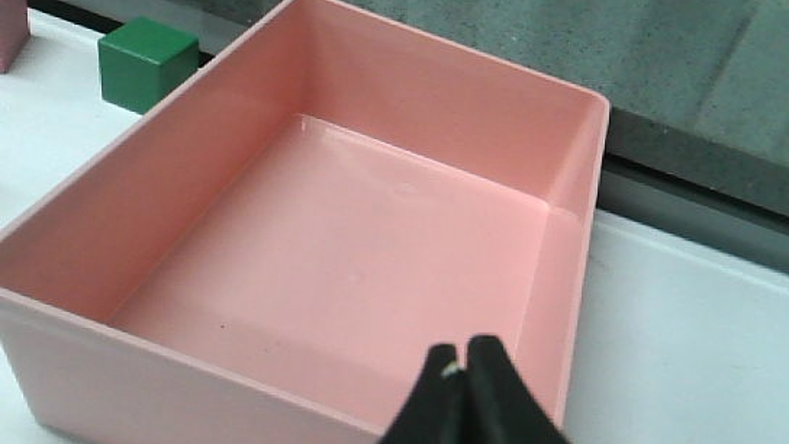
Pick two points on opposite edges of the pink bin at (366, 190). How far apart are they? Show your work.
True span: about 23.7 cm
Edges: (77, 174), (571, 349)
Apparent span = sqrt((571 - 77)^2 + (349 - 174)^2) = 524 px
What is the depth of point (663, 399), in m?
0.446
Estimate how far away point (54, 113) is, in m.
0.504
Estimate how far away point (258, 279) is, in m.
0.428
